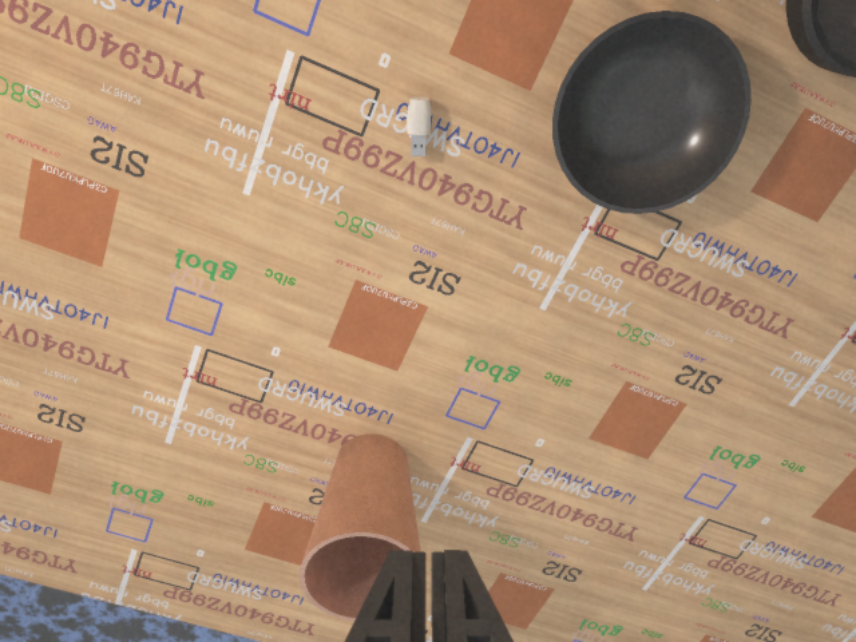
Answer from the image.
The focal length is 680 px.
Measured against the claw, the bowl seen at (652, 111) lies right.
Measured against the claw, the cup seen at (359, 510) lies left.
Measured against the claw, the surface at (329, 383) lies left.
Measured against the claw, the surface at (714, 98) lies right.
Measured against the claw, the surface at (579, 0) lies right.
In the end effector frame, the vertical misalignment between the approach axis and the plug seen at (419, 125) is 1.0 centimeters up.
